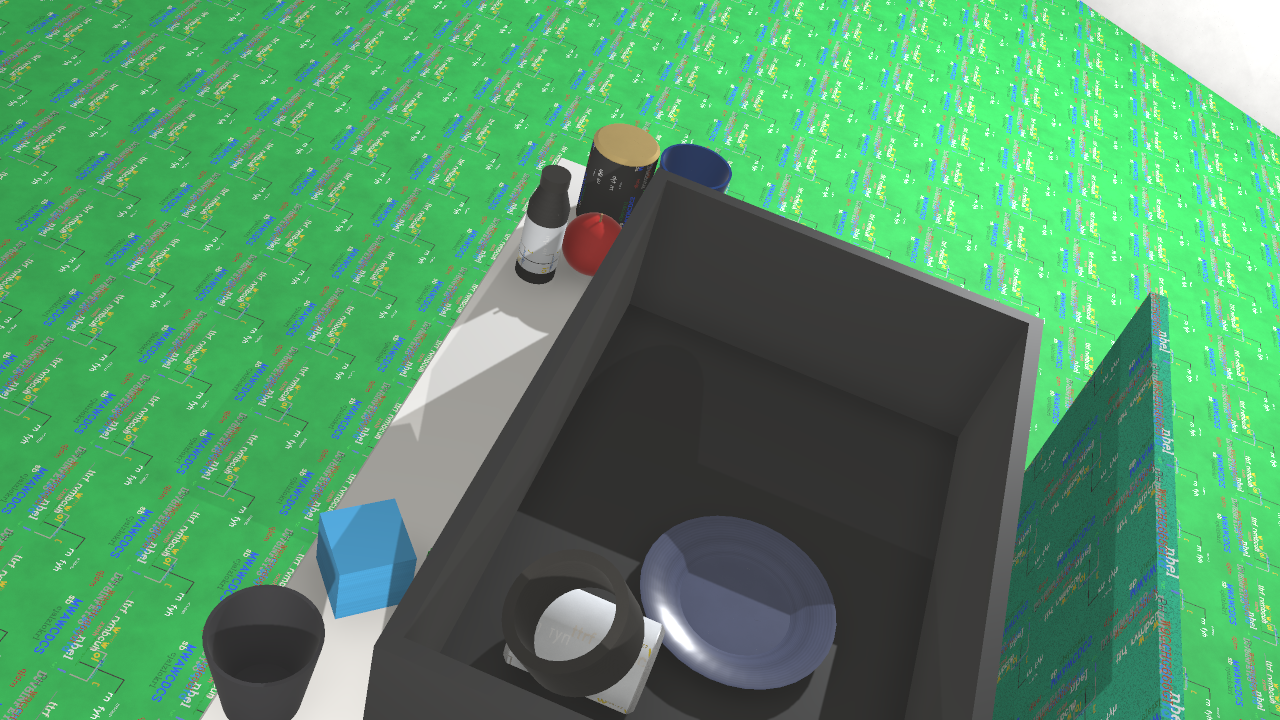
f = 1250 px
- Checking: how far is the cup at <263, 651> from my camera right now? Answer in a sentence.
- The cup at <263, 651> sits 94 centimeters from the camera.
- Depth of the spot at <322, 83> from the viewer? Answer in a sentence.
- The spot at <322, 83> lies at roughly 250 centimeters from the camera.
- Determine the distance from the block at <364, 557> to the cup at <263, 651>. Answer in a sentence.
- Going straight from the block at <364, 557> to the cup at <263, 651> covers 10 centimeters.
